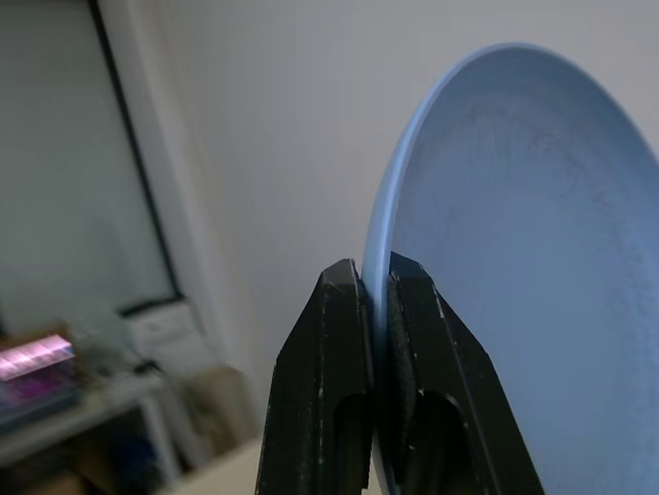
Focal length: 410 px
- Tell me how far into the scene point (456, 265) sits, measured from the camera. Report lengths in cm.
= 12.9
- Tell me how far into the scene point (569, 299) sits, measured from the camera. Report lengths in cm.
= 16.4
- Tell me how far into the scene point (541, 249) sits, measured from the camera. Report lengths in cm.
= 15.8
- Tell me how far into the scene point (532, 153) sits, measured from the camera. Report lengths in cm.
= 15.4
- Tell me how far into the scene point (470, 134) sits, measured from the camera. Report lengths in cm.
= 13.1
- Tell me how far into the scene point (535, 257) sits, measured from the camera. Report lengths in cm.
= 15.5
